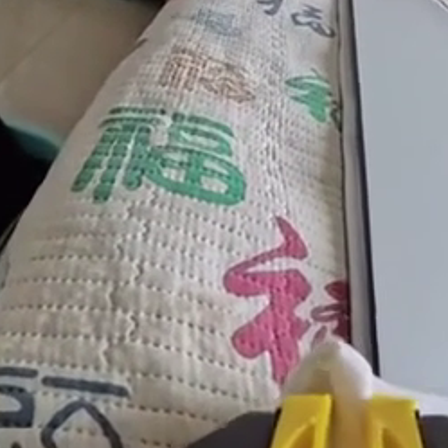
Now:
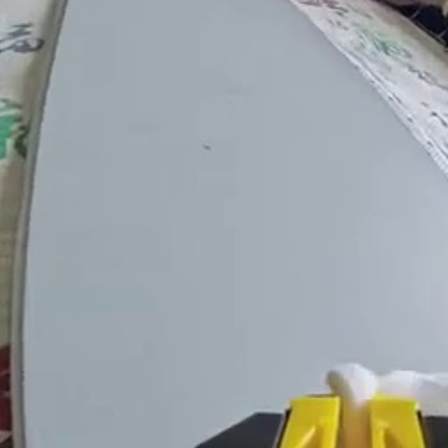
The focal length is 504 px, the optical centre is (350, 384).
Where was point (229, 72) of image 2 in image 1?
out of view
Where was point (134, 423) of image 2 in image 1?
out of view
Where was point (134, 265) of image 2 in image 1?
[443, 261]
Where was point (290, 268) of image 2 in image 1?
out of view
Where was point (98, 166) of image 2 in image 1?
[407, 166]
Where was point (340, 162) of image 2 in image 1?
out of view
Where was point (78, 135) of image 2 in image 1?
[389, 132]
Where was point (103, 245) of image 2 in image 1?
[421, 234]
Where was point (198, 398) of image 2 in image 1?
out of view
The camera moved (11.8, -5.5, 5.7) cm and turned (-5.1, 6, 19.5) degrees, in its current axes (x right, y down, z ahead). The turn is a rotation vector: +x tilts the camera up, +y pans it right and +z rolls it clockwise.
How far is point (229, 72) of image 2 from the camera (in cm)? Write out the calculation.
Match in image 1: out of view, so can't triangulate
Estimated depth ≈ 50.7 cm
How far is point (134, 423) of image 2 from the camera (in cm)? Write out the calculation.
Match in image 1: out of view, so can't triangulate
Estimated depth ≈ 21.6 cm
